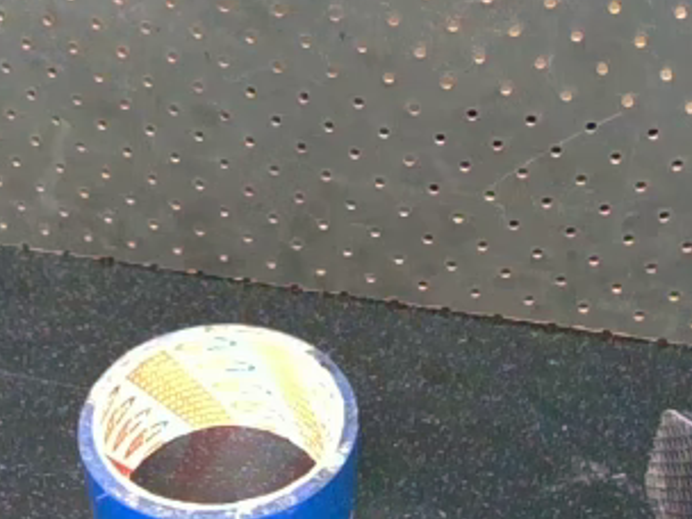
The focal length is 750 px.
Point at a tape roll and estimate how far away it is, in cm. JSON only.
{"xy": [224, 404], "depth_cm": 29.7}
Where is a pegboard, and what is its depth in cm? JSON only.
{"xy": [588, 76], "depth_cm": 31.4}
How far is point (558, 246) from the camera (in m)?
0.347
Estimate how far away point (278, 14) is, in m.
0.334
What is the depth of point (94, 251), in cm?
41.0
